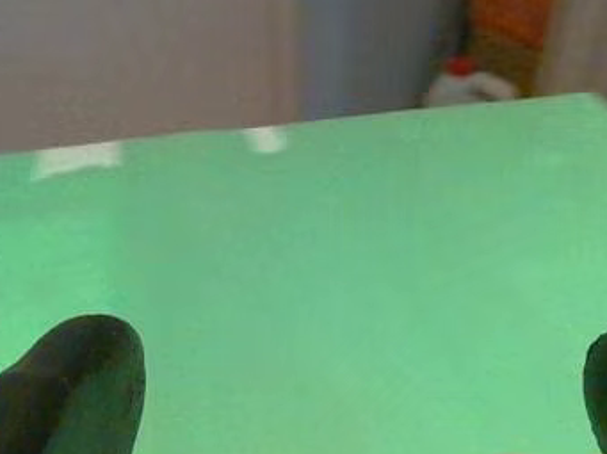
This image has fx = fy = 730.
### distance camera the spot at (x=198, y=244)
33.5 centimetres

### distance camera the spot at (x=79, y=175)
38.4 centimetres

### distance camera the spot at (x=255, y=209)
36.1 centimetres

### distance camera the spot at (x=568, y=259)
33.2 centimetres

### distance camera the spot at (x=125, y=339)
9.5 centimetres

